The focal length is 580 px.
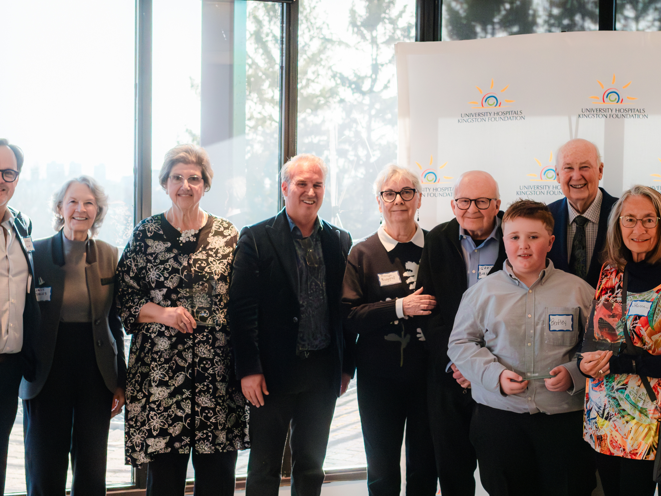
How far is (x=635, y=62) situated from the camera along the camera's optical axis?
323 centimetres

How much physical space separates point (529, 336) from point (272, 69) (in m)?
2.50

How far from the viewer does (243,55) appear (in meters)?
3.79

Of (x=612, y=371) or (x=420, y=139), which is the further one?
(x=420, y=139)

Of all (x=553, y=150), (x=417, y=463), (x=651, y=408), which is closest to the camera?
(x=651, y=408)

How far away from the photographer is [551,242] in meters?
2.19

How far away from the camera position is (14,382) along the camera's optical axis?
276 centimetres

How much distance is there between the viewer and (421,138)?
11.6 feet

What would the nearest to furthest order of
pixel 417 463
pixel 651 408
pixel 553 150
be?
pixel 651 408
pixel 417 463
pixel 553 150

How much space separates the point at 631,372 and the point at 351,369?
1.40 meters

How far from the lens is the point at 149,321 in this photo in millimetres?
2662

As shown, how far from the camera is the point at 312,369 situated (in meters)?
2.69

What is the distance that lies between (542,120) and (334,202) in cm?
140

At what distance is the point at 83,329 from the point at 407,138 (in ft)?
6.76

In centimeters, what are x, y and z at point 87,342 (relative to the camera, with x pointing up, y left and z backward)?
(-43, 110, -281)

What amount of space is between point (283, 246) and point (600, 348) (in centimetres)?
143

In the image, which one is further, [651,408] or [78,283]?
[78,283]

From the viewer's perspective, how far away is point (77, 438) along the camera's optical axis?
111 inches

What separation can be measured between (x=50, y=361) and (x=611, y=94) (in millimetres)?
3256

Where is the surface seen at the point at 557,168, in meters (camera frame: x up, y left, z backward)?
(0.40, -1.14, -2.83)

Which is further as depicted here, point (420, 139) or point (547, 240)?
point (420, 139)

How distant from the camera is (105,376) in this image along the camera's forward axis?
9.24ft

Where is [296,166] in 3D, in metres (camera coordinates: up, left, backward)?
(0.39, 0.16, -2.78)
